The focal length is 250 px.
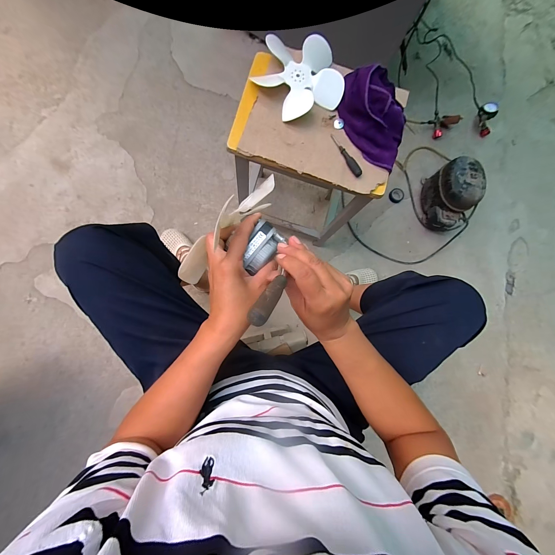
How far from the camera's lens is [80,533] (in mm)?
141

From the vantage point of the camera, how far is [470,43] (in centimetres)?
102.3

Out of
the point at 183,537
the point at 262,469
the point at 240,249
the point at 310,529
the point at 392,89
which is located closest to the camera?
the point at 183,537

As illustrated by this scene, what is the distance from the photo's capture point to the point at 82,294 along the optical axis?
1.287 feet

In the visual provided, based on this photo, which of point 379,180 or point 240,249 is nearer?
point 240,249

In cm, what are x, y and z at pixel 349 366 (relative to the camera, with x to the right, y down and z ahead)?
(9.9, 12.3, 34.3)

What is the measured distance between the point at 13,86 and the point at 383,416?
148.5cm

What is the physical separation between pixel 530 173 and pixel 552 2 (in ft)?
2.762

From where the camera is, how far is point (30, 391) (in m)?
0.778

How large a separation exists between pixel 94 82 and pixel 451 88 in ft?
4.651

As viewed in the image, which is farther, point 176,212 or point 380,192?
point 176,212

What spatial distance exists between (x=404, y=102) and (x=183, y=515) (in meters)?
0.735

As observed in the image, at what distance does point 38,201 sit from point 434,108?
5.015 feet

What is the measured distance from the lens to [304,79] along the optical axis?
50.2 cm

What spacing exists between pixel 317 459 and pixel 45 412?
0.959m

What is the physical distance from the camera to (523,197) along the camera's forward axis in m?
1.010

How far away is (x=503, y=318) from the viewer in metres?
0.974

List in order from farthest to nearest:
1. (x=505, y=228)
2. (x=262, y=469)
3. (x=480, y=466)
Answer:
(x=505, y=228) → (x=480, y=466) → (x=262, y=469)

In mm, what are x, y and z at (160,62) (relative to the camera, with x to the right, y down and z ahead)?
(-452, -828, 959)

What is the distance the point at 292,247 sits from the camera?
0.301m

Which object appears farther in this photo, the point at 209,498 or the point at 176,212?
the point at 176,212

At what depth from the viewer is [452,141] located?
40.87 inches

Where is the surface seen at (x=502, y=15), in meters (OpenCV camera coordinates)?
(1.013, -1.179, 1.123)
